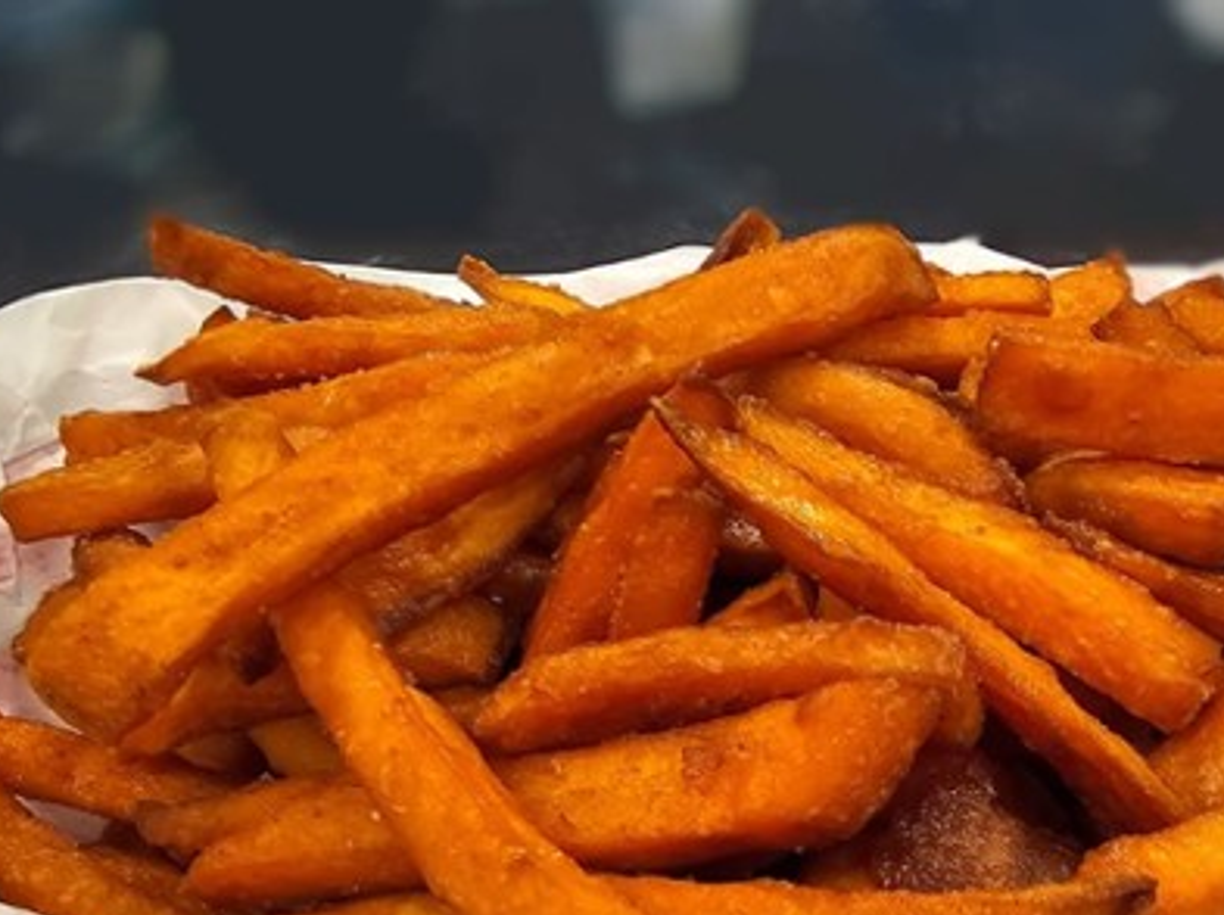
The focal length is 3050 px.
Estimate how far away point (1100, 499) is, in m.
0.33
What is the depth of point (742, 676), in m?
0.30
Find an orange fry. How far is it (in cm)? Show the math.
Location: (443, 459)
Opposite edges: (32, 676), (898, 234)
Span in the image = sqrt((898 - 32)^2 + (676 - 234)^2) = 972 px
Actual span ≈ 10.0 cm
Distance from the camera = focal length * actual span / span in the image = 3050 * 10.0 / 972 = 31.4 cm
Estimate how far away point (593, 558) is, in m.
0.32
